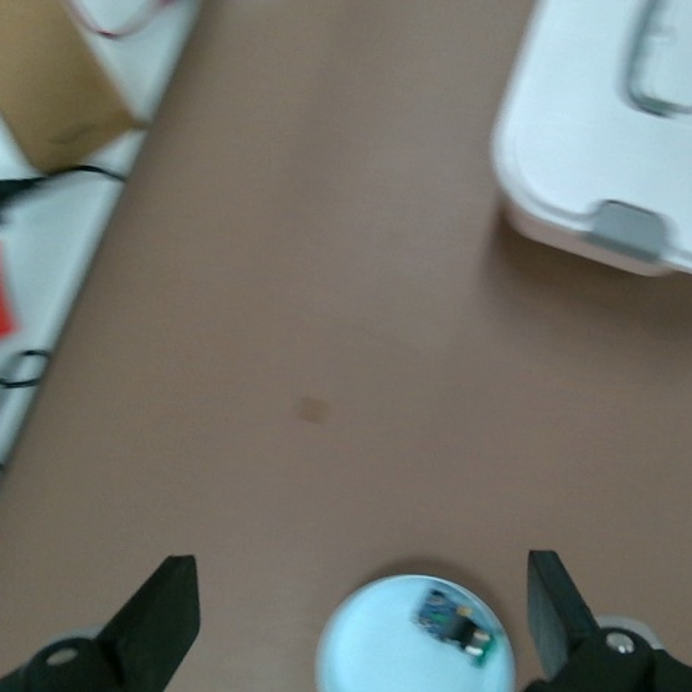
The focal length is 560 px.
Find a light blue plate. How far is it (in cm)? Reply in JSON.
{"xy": [375, 649], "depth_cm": 55.8}
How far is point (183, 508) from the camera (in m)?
0.579
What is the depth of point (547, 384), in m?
0.571
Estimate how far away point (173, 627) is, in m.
0.134
